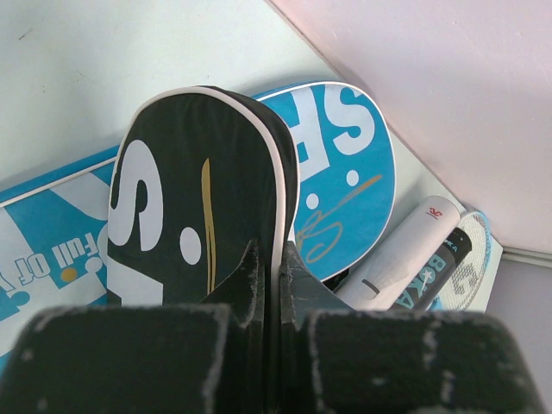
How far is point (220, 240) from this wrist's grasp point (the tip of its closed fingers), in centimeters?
3.4

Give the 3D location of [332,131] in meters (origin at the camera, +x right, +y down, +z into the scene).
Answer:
(0.066, -0.096, 0.415)

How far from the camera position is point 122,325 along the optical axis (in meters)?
0.03

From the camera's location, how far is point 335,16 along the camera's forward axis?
1.194ft

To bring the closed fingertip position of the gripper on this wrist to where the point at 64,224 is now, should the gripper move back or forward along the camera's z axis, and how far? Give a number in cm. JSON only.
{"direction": "forward", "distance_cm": 11.1}

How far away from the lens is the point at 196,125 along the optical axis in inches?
6.72

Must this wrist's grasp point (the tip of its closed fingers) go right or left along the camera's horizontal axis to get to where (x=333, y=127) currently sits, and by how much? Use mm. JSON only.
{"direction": "right", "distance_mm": 69}

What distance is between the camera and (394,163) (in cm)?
47.9

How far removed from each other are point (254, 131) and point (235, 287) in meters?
0.07

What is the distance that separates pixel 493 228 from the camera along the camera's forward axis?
75.3 cm

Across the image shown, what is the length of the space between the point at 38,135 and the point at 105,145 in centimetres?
4.7

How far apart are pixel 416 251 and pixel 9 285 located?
456 mm

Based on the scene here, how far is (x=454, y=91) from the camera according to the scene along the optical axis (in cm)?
39.4

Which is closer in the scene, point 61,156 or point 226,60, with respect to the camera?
point 61,156

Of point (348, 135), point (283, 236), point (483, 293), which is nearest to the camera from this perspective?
point (283, 236)

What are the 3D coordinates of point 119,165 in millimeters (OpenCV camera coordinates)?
(-112, -31, 235)

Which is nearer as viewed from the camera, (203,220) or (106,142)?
(203,220)

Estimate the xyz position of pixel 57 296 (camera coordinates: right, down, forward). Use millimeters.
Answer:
(-176, 69, 264)

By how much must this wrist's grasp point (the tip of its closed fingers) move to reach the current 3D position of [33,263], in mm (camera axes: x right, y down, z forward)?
(-183, 23, 102)

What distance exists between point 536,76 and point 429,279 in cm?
29.6

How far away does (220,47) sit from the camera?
0.34 meters

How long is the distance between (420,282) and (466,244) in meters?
0.12

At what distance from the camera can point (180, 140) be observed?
0.18 meters

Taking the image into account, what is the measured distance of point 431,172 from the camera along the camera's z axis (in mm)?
609

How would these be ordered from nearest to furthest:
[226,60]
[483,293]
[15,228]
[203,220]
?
[203,220] → [15,228] → [226,60] → [483,293]

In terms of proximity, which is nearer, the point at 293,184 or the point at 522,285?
the point at 293,184

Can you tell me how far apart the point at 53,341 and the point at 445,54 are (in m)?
0.41
